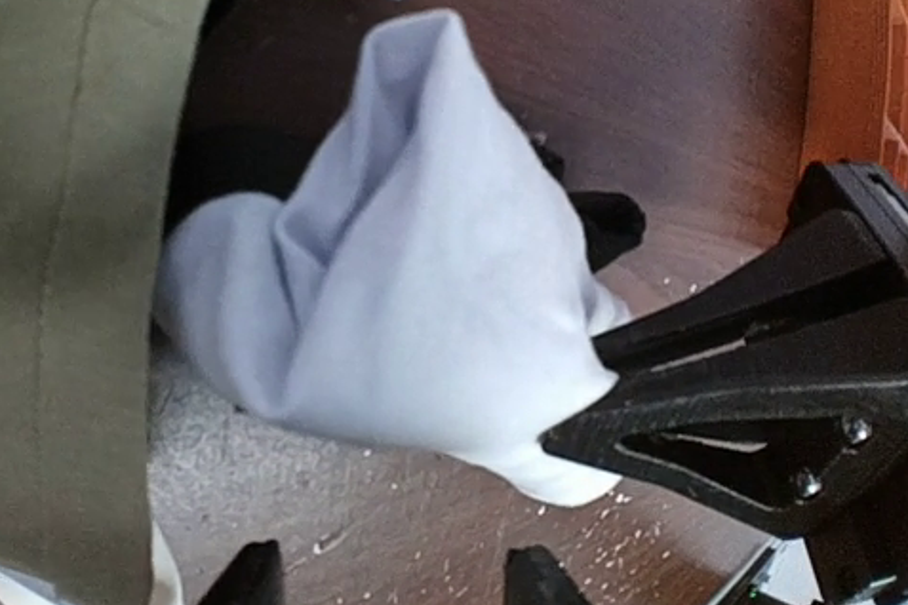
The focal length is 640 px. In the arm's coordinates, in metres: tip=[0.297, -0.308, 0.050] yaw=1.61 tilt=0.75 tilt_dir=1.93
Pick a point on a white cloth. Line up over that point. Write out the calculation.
White cloth: at (415, 303)
Going straight down, the gripper lands at: (272, 473)
Offset right in the picture: about -0.007 m (measured in the arm's xy plane; from this camera angle, the point appears right of the landing spot)
Offset up in the picture: about 0.050 m
Picture right, in the arm's axes = (cos(yaw), sin(yaw)) = (cos(1.61), sin(1.61)) = (-0.039, 0.999)
Picture up, in the arm's axes = (-sin(yaw), cos(yaw)) = (-0.999, -0.039)
Move = offset right * picture right + offset up * picture up = -0.007 * (-0.039, 0.999) + 0.050 * (-0.999, -0.039) = (-0.050, -0.009) m
New position = tip + move = (0.297, -0.308) + (-0.050, -0.009) = (0.247, -0.317) m
Distance to move = sqrt((-0.050)^2 + (-0.009)^2) = 0.051 m
Lined up to begin with (within 0.02 m)? 0.051 >= 0.02, so no
